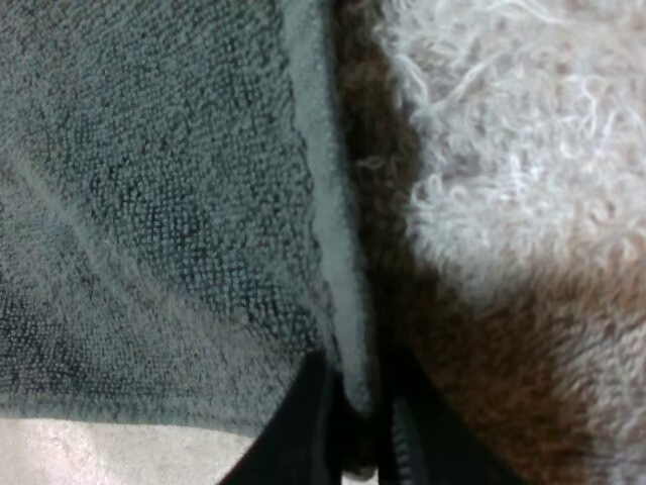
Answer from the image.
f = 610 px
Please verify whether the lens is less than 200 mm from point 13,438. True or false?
false
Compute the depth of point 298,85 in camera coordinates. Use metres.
about 0.111 m
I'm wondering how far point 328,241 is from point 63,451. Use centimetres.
about 19.7 cm
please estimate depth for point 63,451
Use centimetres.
about 25.2 cm
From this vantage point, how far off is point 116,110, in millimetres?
about 146 mm
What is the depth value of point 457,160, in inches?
about 4.1 in
